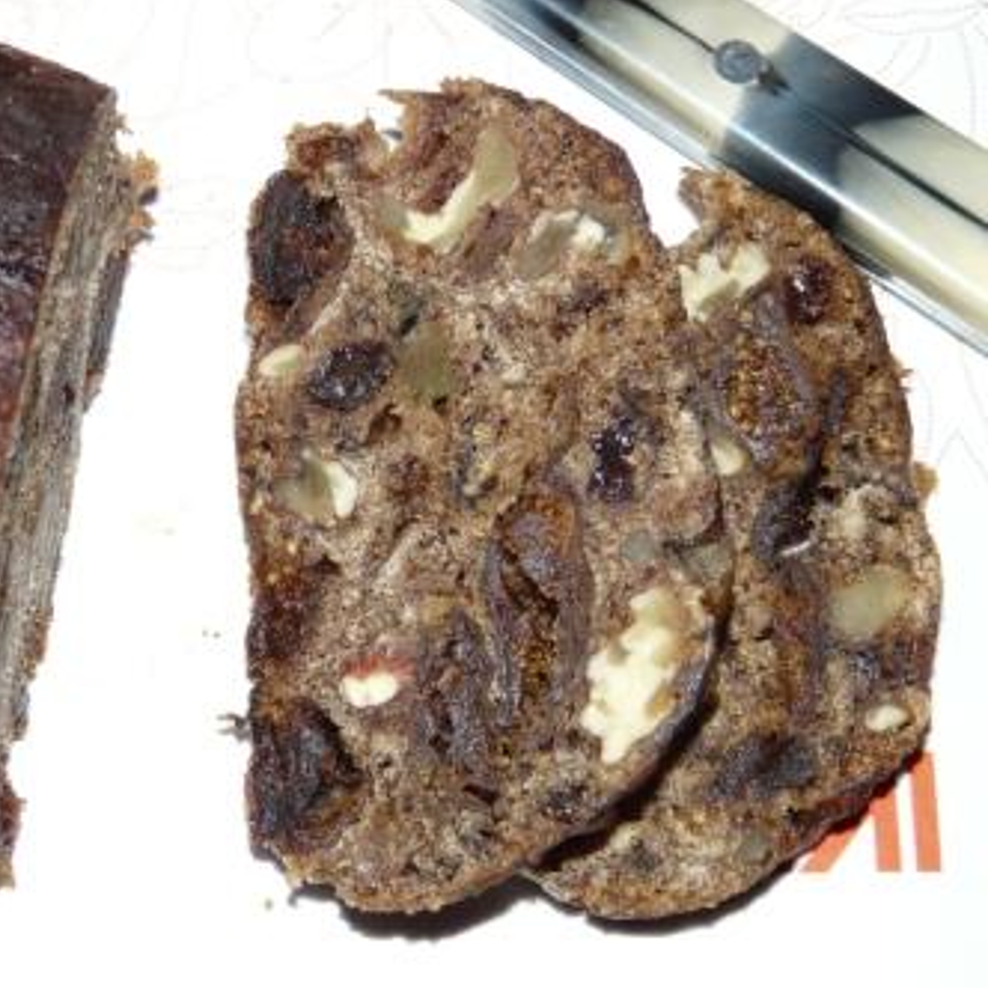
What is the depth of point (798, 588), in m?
0.460
